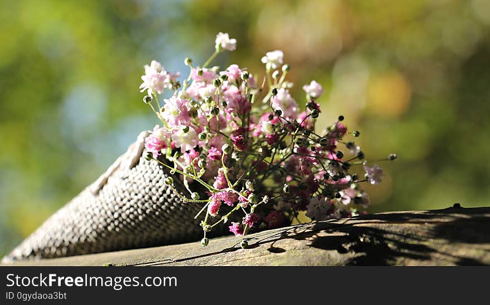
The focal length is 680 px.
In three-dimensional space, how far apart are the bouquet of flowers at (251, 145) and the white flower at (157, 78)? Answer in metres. Around 0.038 m
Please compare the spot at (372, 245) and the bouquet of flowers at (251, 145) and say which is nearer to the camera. The spot at (372, 245)
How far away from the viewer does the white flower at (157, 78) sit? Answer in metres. Around 0.218 m
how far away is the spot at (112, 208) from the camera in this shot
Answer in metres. Around 0.252 m
